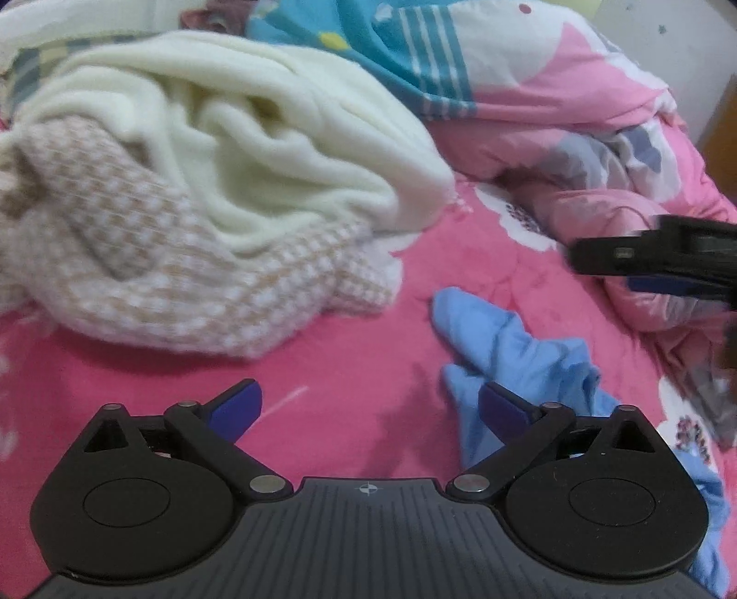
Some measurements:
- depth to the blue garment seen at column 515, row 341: 0.257 m
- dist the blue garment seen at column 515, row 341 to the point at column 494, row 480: 0.216 m
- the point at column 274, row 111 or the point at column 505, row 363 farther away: The point at column 505, row 363
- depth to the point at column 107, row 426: 0.074 m
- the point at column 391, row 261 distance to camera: 0.308 m
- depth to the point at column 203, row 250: 0.159 m
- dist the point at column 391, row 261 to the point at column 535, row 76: 0.358 m
